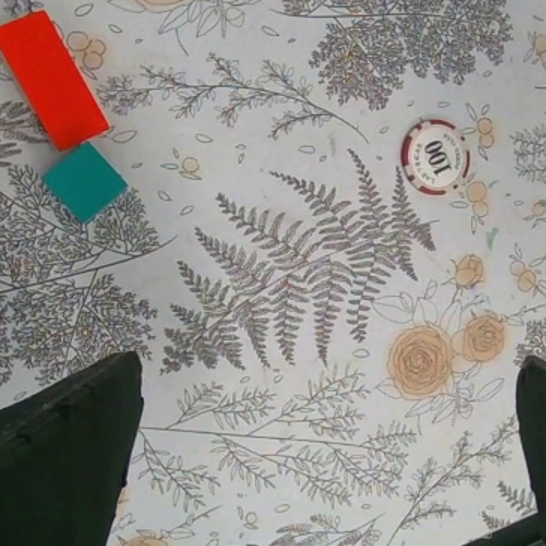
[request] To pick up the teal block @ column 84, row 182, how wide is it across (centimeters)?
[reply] About 2.4 centimeters across.
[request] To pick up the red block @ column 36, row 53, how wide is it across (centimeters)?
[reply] About 2.4 centimeters across.
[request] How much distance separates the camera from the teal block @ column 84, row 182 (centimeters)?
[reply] Roughly 26.9 centimeters from the viewpoint.
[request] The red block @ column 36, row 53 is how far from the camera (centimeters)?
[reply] 26.7 centimeters from the camera.
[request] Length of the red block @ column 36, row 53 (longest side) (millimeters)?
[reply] 55 millimeters end to end.
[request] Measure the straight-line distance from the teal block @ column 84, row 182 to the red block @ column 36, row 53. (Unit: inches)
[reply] I get 2.2 inches.
